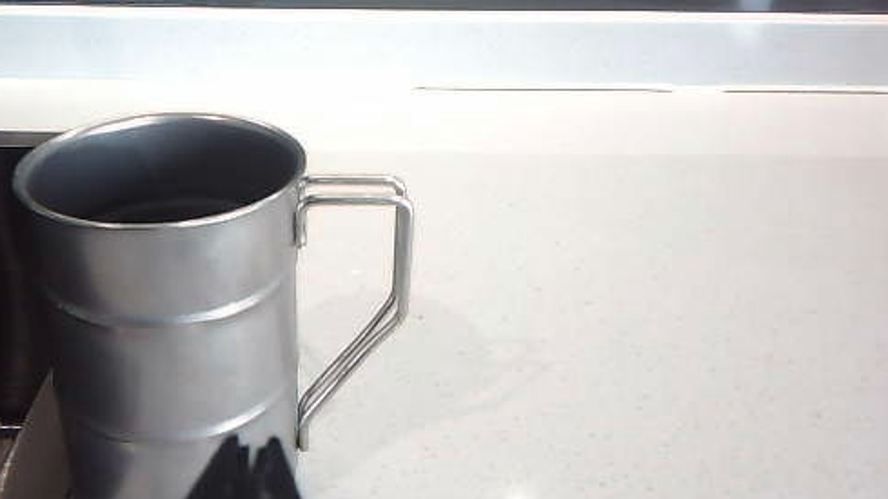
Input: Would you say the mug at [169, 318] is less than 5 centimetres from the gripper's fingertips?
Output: No.
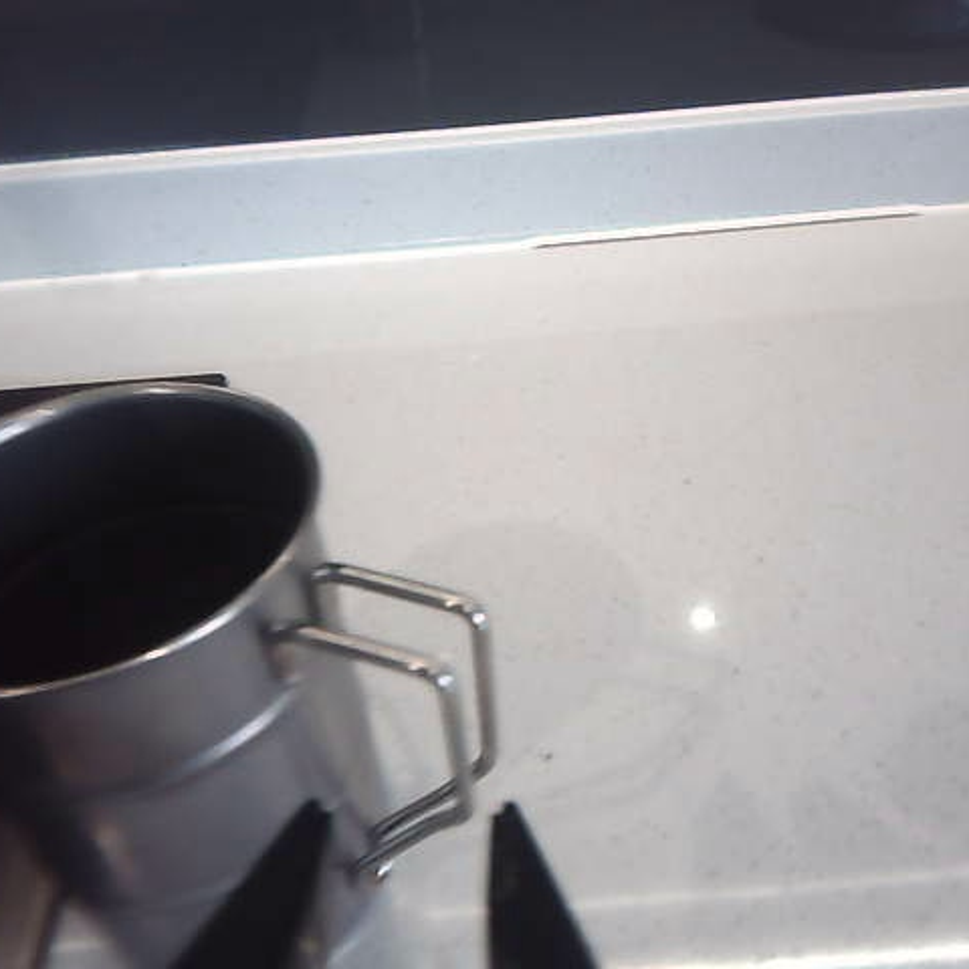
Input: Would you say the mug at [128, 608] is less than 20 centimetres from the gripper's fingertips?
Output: Yes.
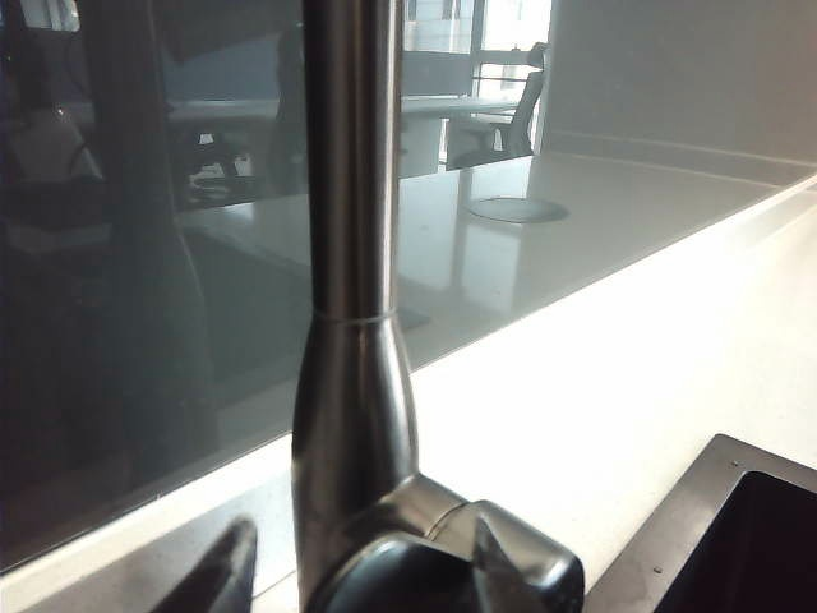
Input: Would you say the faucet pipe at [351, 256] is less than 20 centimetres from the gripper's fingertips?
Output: Yes.
